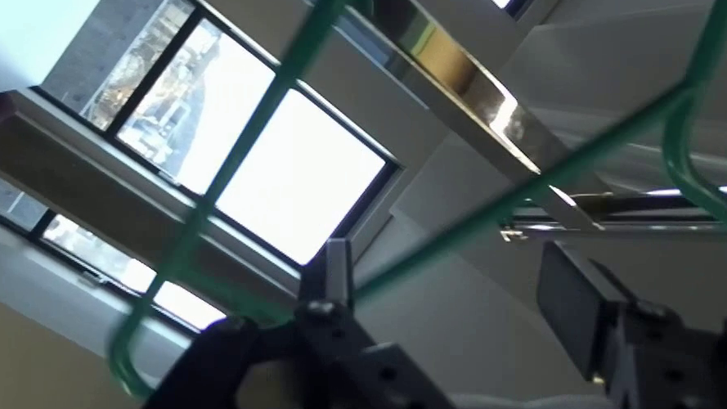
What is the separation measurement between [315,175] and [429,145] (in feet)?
2.53

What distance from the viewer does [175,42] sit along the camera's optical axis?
3.34m

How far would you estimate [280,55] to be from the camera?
331.9 centimetres

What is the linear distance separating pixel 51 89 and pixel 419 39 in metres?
3.56

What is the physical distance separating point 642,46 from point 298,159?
7.036ft

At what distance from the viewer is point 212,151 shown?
3509 millimetres

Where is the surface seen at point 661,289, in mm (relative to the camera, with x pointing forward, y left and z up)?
(1307, -674, -192)

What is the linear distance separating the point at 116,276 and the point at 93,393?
867mm

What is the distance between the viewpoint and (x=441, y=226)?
225.2 centimetres

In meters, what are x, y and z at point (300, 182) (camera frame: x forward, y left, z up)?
(3.670, 0.418, 0.149)

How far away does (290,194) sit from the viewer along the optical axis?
3.67 meters

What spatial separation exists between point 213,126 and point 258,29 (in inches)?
26.35

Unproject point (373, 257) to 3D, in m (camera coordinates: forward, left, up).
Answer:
(3.579, -0.059, -0.337)

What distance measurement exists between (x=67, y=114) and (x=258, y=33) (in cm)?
122.2

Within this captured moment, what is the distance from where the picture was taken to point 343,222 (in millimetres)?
3770

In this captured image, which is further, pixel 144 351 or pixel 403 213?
pixel 144 351

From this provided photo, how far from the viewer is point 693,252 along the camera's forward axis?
1301 millimetres

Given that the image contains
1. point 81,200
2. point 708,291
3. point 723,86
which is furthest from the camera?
point 81,200

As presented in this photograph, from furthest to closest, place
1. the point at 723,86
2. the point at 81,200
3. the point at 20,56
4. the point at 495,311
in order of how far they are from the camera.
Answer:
the point at 81,200
the point at 20,56
the point at 495,311
the point at 723,86

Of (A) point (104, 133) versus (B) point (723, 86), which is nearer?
(B) point (723, 86)

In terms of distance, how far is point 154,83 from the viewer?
3347mm

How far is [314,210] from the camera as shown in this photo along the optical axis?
12.259 ft

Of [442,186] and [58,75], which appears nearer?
[442,186]
